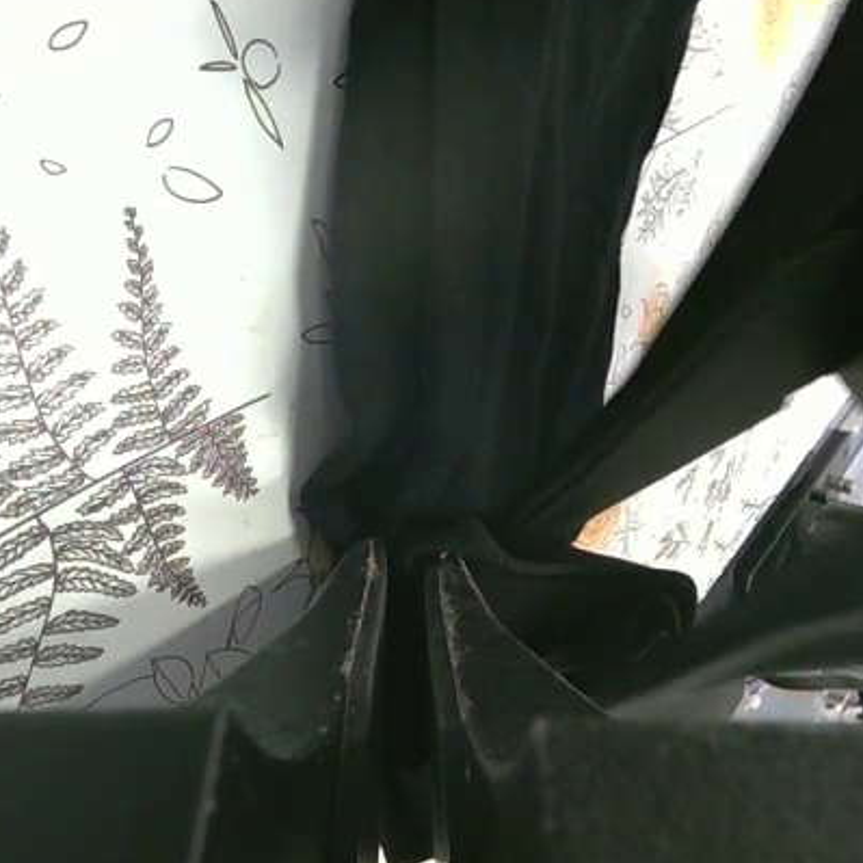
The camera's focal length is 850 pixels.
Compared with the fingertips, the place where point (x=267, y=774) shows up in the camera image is lower.
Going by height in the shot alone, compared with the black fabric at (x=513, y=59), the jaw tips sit lower.
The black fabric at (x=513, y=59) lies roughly 9 centimetres from the fingertips.
